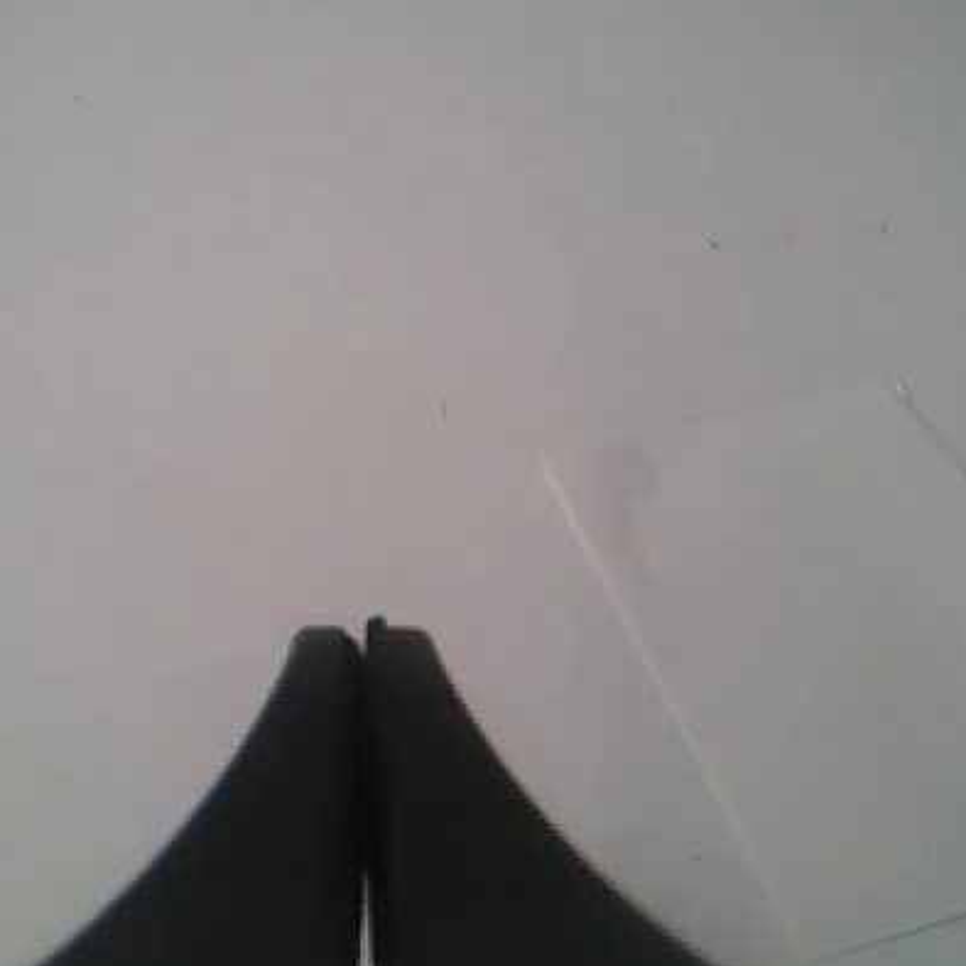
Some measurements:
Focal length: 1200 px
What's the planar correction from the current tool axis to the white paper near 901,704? It's 11.9 centimetres to the right and 8.5 centimetres down in the gripper's frame.
